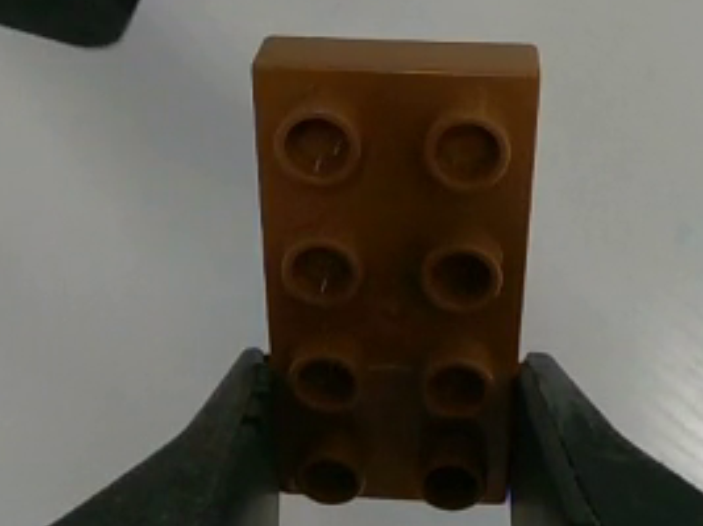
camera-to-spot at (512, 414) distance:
130 mm
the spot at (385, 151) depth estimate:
112 mm
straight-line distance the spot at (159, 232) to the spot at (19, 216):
54 mm
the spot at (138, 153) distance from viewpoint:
364 mm
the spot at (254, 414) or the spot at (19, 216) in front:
The spot at (254, 414)
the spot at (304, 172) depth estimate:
112 mm
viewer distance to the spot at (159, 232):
359 mm
